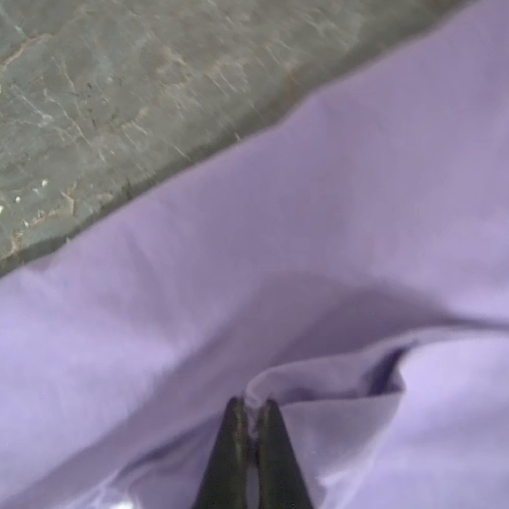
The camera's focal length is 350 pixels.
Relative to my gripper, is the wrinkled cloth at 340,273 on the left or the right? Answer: right
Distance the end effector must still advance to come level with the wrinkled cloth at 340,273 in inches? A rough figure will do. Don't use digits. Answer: two inches
